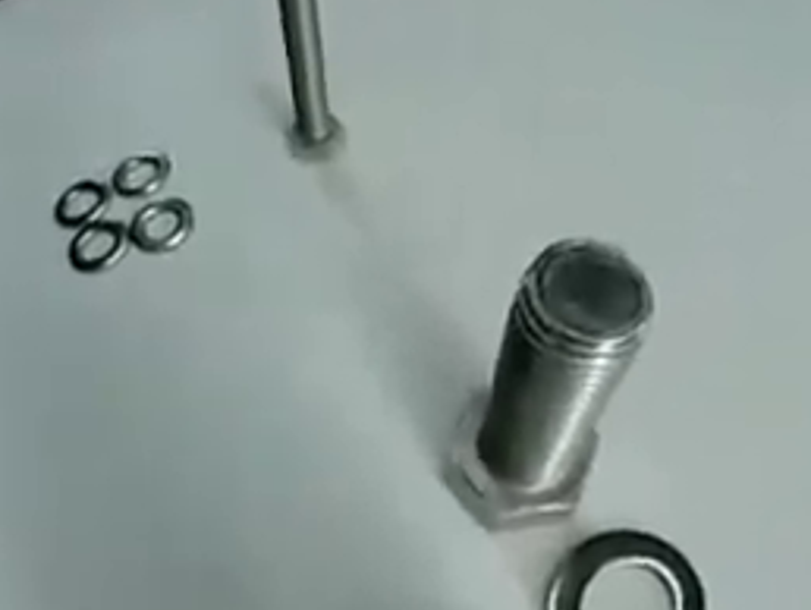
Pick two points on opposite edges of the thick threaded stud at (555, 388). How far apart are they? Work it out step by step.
Real span ≈ 1.7 cm
Edges: (496, 363), (601, 407)
Apparent span = √((601 - 496)² + (407 - 363)²) = 114 px
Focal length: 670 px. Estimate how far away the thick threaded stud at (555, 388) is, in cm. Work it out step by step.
Depth = focal length · real span / apparent span = 670 · 1.7 / 114 = 10.0 cm
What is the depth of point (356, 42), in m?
0.215
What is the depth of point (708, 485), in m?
0.142
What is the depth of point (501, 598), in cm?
13.2
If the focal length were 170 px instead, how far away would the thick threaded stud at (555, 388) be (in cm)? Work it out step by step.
Depth = focal length · real span / apparent span = 170 · 1.7 / 114 = 2.5 cm
